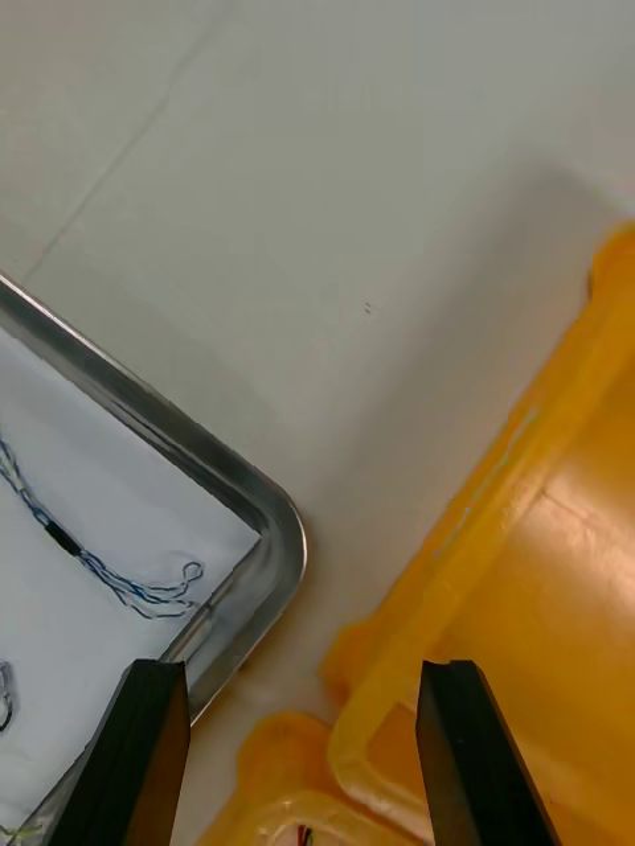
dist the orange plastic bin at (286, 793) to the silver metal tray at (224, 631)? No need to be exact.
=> Approximately 3 inches.
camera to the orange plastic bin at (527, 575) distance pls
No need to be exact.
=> It's roughly 11 inches from the lens.
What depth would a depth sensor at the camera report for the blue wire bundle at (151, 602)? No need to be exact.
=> About 10 inches.
